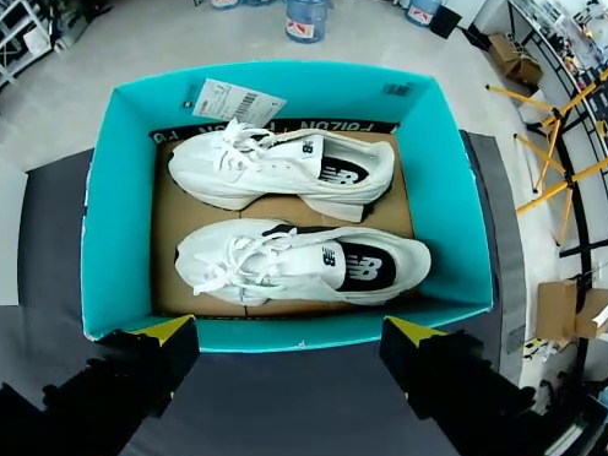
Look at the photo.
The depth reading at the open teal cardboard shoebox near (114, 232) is 234 millimeters.
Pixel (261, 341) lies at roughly 197 millimeters from the camera.
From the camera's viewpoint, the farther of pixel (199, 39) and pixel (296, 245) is pixel (199, 39).
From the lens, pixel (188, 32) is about 1379 millimeters away.
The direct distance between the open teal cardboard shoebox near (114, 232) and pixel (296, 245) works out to 207 millimeters.
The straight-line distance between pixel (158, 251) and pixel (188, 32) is 1953 millimeters.
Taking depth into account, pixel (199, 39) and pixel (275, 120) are 1707 millimeters apart.
